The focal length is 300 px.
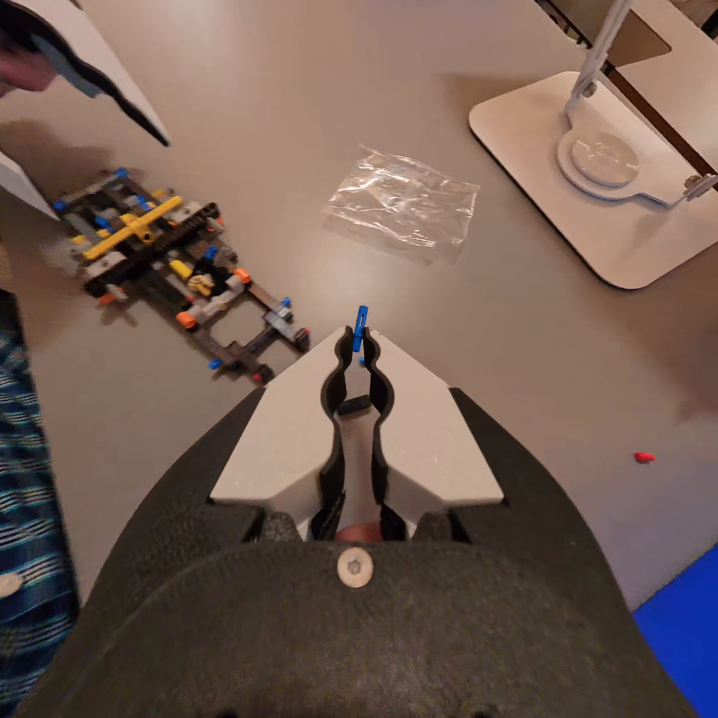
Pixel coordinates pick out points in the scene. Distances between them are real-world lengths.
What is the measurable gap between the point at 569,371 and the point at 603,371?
2.7 cm

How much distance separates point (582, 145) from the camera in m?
0.276

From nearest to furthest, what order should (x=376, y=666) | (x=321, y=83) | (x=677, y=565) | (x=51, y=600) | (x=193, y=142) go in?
(x=376, y=666)
(x=51, y=600)
(x=677, y=565)
(x=193, y=142)
(x=321, y=83)

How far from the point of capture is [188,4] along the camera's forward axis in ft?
1.016

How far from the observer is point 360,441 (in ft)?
0.645

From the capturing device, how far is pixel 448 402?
0.089m

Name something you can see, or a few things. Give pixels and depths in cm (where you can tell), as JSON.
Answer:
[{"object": "model", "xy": [167, 256], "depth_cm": 21.7}, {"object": "empty clear plastic bag", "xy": [404, 202]}, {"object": "small blue pin", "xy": [359, 324]}]

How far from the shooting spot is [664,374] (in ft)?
0.744

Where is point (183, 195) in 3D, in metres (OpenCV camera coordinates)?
(-0.141, -0.131, 0.242)

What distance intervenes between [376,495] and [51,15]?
0.290 metres

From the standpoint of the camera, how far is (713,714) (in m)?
0.117

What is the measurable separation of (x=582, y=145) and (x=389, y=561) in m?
0.379

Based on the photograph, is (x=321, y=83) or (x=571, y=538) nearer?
(x=571, y=538)

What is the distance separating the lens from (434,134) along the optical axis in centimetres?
28.3

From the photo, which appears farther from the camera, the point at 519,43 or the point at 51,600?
the point at 519,43

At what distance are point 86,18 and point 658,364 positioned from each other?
0.432 meters

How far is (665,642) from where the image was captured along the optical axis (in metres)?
0.152

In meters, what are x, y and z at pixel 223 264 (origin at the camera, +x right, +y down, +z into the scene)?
(-0.097, -0.067, 0.215)
